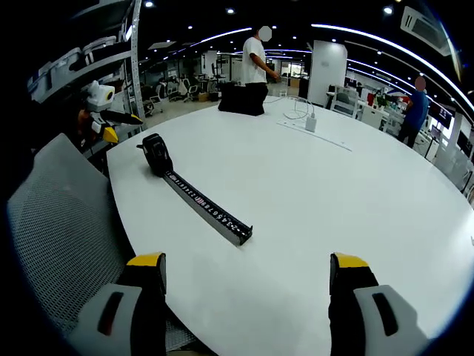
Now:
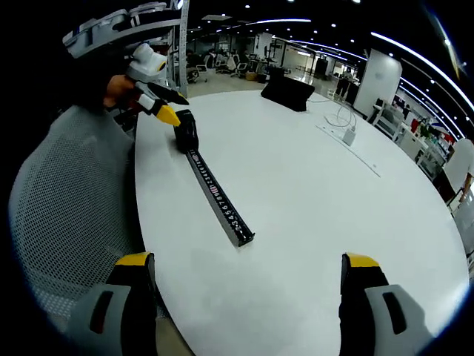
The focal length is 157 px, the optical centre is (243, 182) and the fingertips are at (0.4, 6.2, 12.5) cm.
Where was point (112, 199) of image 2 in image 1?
[102, 236]
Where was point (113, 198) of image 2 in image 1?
[103, 235]
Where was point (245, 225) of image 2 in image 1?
[241, 223]
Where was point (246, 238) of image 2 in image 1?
[245, 234]
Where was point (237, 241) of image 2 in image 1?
[238, 240]
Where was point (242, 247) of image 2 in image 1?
[244, 245]
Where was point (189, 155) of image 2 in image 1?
[167, 176]
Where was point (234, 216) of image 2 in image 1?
[227, 218]
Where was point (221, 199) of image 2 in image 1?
[210, 207]
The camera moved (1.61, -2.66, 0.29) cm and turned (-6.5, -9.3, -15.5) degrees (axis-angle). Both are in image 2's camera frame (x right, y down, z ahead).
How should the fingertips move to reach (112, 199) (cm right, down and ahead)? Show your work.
In image 1: (102, 236)
Lens distortion: too large to triangulate
Depth by eye: about 21.1 cm
Right of the camera: about -23.5 cm
Down from the camera: about 3.1 cm
Offset = (right, down, depth) - fingertips = (-23.5, 3.1, 21.1) - (0.4, 6.2, 12.5) = (-23.9, -3.1, 8.6) cm
Is that point where the fingertips would close? no
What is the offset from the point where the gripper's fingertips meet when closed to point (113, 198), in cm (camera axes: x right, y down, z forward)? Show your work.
In image 1: (103, 235)
Lens distortion: too large to triangulate
Depth by eye: about 21.4 cm
Right of the camera: about -23.6 cm
Down from the camera: about 3.0 cm
Offset = (right, down, depth) - fingertips = (-23.6, 3.0, 21.4) - (0.4, 6.2, 12.5) = (-24.0, -3.2, 8.9) cm
Is that point where the fingertips would close? no
